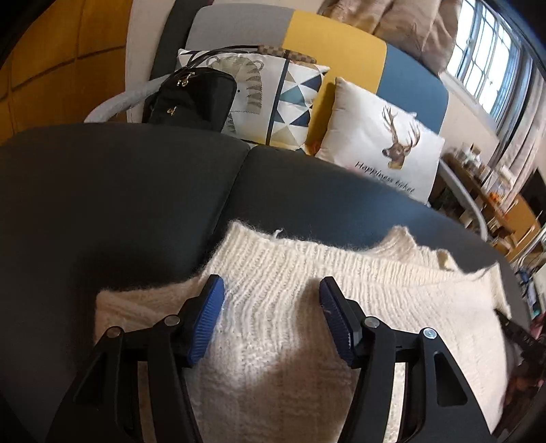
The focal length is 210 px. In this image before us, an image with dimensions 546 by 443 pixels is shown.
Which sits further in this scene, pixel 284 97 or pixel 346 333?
pixel 284 97

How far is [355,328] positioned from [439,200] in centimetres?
140.6

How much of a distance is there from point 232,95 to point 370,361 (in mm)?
602

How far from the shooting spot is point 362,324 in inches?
2.95

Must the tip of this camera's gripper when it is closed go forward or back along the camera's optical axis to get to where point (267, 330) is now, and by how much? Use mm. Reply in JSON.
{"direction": "back", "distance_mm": 25}

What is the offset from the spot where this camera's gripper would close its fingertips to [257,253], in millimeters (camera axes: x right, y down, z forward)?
(-8, -17, 13)

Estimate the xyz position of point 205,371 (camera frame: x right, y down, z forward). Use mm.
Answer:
(-31, 70, 80)

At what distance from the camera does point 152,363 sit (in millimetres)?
50

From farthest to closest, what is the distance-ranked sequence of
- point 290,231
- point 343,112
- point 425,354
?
1. point 343,112
2. point 290,231
3. point 425,354

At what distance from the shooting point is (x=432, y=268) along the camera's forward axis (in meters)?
0.162

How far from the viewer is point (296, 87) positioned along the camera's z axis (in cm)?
51.4

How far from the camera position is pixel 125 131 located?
0.779 ft

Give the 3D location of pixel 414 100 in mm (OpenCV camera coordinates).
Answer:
(580, -506, 568)

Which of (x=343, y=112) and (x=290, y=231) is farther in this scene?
(x=343, y=112)

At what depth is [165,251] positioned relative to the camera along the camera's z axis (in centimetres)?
14.0

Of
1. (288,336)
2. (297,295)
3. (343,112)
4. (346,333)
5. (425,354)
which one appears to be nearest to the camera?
(425,354)

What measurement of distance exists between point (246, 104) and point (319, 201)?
494 mm

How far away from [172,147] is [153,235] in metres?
0.137

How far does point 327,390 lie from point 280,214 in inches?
5.83

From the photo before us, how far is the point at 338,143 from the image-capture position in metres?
0.608

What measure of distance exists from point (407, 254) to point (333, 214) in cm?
8.6

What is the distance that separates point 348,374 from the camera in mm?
86

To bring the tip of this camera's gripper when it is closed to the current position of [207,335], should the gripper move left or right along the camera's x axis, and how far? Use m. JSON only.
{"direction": "left", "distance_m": 0.028}

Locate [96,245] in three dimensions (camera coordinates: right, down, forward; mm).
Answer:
(-135, 15, 123)

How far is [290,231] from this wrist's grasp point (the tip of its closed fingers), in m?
0.062

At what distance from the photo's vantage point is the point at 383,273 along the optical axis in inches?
5.90

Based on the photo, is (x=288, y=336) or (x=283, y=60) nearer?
(x=288, y=336)
